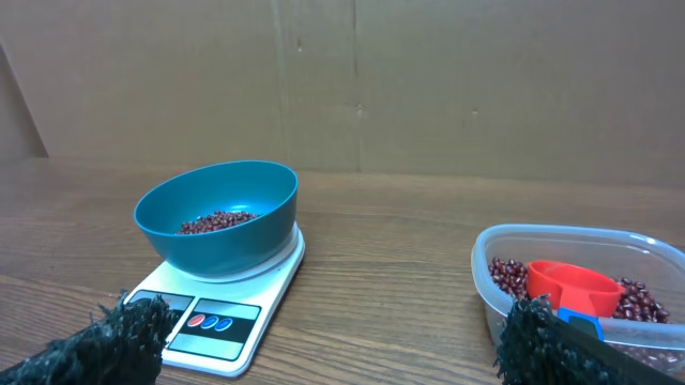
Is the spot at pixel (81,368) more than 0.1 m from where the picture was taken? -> no
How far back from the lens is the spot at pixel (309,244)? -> 0.450 m
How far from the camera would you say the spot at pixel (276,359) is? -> 0.296 m
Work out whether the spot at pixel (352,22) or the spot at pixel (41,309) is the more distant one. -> the spot at pixel (352,22)
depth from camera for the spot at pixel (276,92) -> 0.636 m
